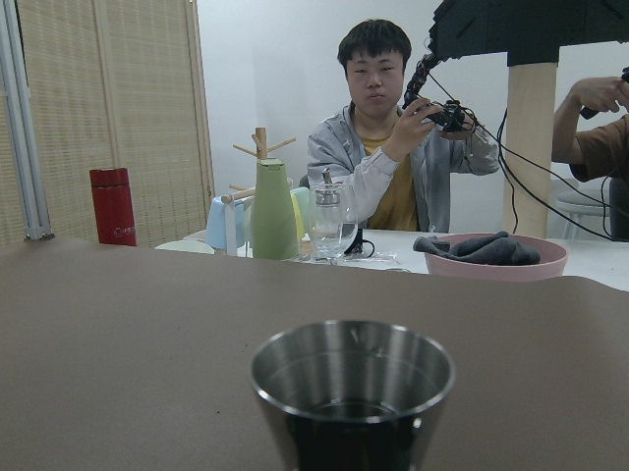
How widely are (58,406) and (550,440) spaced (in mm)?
300

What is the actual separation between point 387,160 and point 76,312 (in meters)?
0.850

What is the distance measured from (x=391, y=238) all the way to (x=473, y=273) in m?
0.577

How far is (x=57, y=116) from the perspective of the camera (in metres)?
1.371

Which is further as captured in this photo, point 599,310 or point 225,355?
point 599,310

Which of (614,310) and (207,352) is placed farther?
(614,310)

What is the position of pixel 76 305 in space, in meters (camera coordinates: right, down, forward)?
(-0.252, 0.071, 0.482)

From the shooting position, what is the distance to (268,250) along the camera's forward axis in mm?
685

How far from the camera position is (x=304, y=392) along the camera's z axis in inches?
4.92

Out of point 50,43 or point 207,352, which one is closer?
point 207,352

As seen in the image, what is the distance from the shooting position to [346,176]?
1.280 m

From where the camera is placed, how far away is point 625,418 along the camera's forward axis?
0.261 meters

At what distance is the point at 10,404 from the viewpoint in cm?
30.2

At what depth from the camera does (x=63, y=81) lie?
54.52 inches

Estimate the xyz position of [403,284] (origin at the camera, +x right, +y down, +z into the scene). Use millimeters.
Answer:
(98, 51, 508)

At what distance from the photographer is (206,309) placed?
0.457m

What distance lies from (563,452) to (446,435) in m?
0.059

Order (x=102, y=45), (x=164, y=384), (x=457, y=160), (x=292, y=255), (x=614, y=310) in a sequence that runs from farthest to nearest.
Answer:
(x=102, y=45) > (x=457, y=160) > (x=292, y=255) > (x=614, y=310) > (x=164, y=384)

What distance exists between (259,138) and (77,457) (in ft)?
2.792

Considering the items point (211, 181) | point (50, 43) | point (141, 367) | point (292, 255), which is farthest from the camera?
point (211, 181)

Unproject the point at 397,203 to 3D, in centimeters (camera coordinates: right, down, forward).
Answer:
(23.1, -9.6, 127.6)

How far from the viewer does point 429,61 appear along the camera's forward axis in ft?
3.725

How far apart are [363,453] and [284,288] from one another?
0.421m
